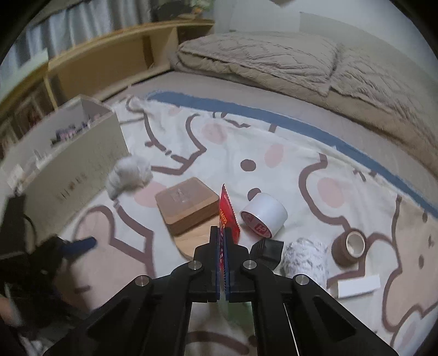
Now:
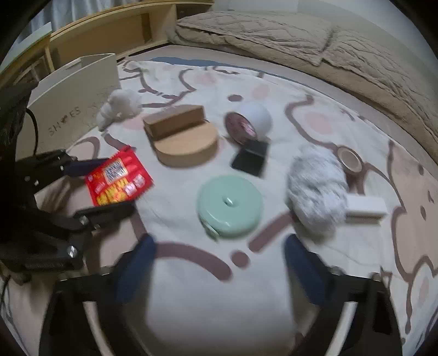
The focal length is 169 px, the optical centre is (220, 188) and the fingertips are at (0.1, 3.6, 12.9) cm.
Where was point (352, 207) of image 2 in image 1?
[346, 294]
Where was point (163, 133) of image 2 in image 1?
[182, 231]
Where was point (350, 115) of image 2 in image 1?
[361, 174]
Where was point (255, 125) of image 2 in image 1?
[270, 226]
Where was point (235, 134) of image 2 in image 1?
[250, 221]
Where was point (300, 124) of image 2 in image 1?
[313, 198]
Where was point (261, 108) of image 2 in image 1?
[275, 203]
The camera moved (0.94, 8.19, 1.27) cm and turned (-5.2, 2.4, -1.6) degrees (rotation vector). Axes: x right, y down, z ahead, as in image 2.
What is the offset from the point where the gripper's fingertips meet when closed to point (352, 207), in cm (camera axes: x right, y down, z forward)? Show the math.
Same point in image 1: (346, 294)
Lens distortion: too large to triangulate
Estimated depth ≈ 11.0 cm
Right of the camera ≈ 11.1 cm
Down from the camera ≈ 1.6 cm
From the fingertips = (right, down, depth) - fingertips = (11.1, 1.6, 11.0) - (0.1, 3.6, 12.9) = (11.0, -2.0, -1.9) cm
Is that point where the fingertips would close? no
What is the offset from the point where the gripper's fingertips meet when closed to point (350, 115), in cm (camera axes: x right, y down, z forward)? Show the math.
Same point in image 1: (361, 174)
Lens distortion: too large to triangulate
Estimated depth ≈ 18.8 cm
Right of the camera ≈ 20.3 cm
Down from the camera ≈ -11.5 cm
From the fingertips = (right, down, depth) - fingertips = (20.3, -11.5, 18.8) - (0.1, 3.6, 12.9) = (20.2, -15.1, 5.9) cm
Is that point where the fingertips would close? no
